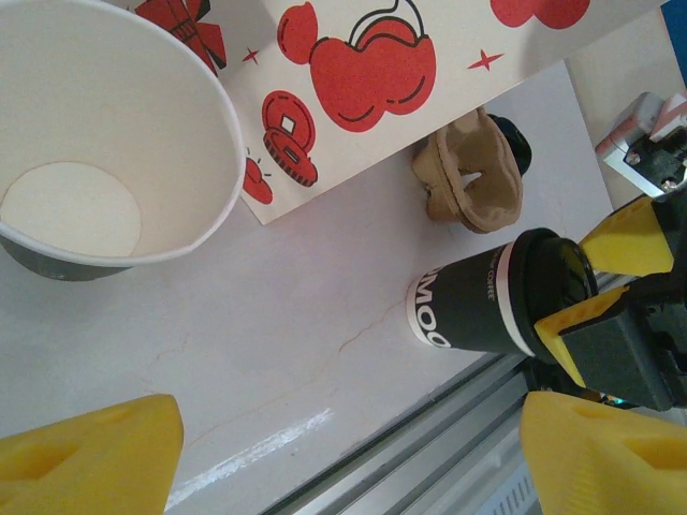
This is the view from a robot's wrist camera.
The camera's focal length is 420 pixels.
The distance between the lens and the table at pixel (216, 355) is 24.3 cm.
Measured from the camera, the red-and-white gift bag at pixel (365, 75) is 17.5 cm away.
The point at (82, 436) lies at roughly 7.2 cm from the camera.
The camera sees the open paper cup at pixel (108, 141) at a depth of 19.6 cm.
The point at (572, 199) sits 58.2 cm from the camera.
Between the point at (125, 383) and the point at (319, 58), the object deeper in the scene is the point at (125, 383).
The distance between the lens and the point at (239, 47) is 20.4 cm.
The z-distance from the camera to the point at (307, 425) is 27.0 cm.
